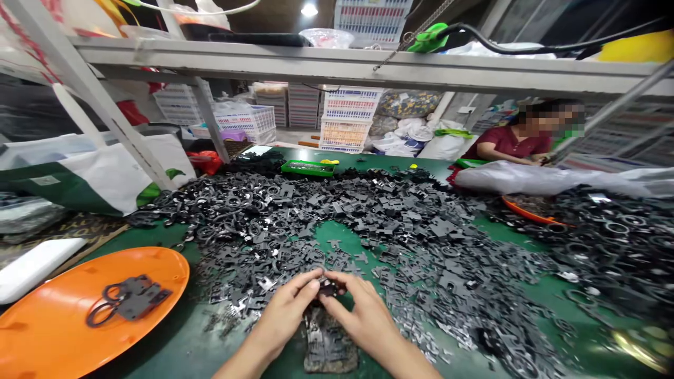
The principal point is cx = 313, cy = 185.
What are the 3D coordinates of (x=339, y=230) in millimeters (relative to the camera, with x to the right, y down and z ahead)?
(76, 177, 497)

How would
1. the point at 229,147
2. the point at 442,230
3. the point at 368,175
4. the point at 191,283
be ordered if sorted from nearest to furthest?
the point at 191,283 → the point at 442,230 → the point at 368,175 → the point at 229,147

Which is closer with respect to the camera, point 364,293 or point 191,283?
point 364,293

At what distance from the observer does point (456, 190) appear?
736mm

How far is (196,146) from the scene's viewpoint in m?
1.259

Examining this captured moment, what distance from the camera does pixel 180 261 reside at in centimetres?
35.4

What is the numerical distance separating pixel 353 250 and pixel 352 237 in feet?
0.166

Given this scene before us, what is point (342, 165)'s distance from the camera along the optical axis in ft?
3.088

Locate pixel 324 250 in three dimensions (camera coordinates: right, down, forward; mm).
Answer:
(26, 220, 427)

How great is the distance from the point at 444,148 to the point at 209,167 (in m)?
2.440

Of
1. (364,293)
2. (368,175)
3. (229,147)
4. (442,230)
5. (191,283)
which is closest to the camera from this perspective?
(364,293)

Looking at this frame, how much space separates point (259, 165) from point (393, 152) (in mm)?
2068

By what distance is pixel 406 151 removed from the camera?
2331 mm

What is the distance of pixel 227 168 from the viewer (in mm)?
794

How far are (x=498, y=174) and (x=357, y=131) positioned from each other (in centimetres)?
164.7

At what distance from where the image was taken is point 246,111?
2.424 meters

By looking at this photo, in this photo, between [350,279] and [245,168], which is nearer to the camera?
[350,279]

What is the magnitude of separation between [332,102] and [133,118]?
66.36 inches

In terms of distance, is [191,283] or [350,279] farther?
[191,283]

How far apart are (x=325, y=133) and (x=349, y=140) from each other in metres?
0.340

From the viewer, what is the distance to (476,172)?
668mm

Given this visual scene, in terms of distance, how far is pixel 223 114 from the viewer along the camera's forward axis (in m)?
2.427

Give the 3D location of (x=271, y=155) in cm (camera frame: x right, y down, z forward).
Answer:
(-25.8, -23.4, 100.3)
